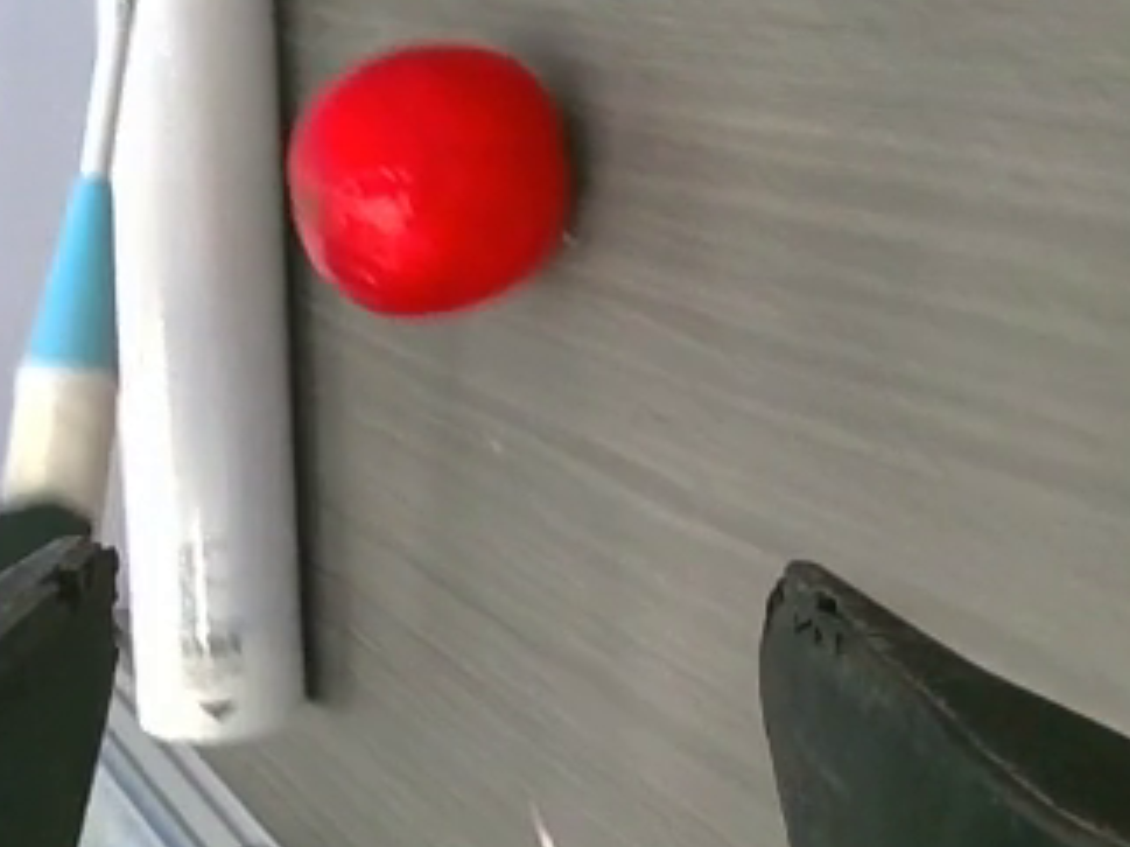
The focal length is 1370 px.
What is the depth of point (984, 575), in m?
0.291
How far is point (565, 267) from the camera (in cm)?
39.6
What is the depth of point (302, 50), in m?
0.508
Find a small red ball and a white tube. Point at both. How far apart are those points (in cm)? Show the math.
Small red ball: at (428, 180), depth ≈ 35.2 cm
White tube: at (190, 180), depth ≈ 49.1 cm
Difference across the image ≈ 9.1 cm
Depth difference = 49.1 - 35.2 = 13.9 cm
Distance = √(difference across the image² + depth difference²) = √(9.1² + 13.9²) = 16.6 cm
